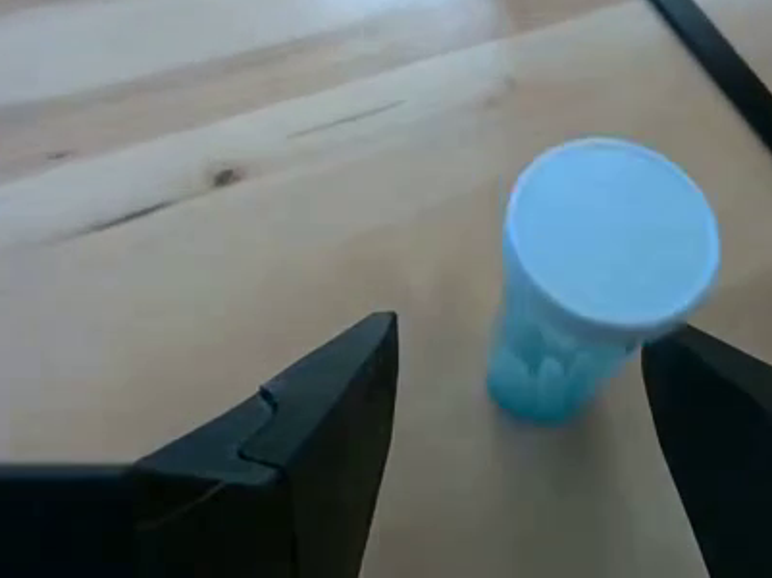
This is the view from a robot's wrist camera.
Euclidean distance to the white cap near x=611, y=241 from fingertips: 39 mm
